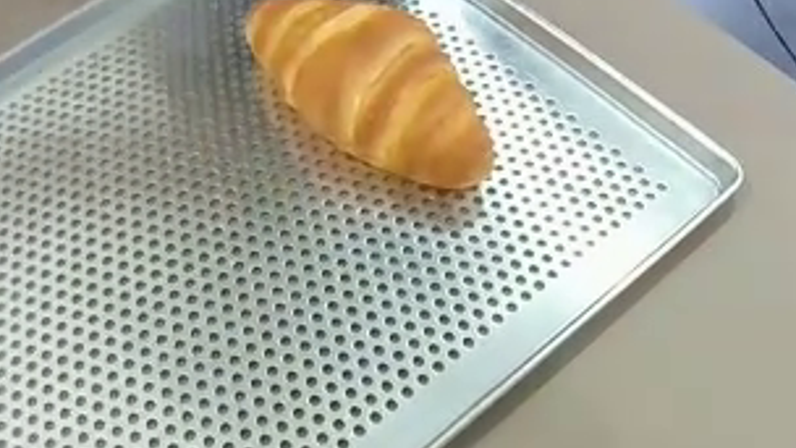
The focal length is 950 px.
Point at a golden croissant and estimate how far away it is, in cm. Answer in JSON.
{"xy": [360, 69], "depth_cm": 38.6}
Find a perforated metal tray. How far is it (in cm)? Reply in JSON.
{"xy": [98, 331], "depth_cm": 36.1}
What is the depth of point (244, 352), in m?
0.361
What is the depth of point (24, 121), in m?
0.415
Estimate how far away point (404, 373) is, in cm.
36.5
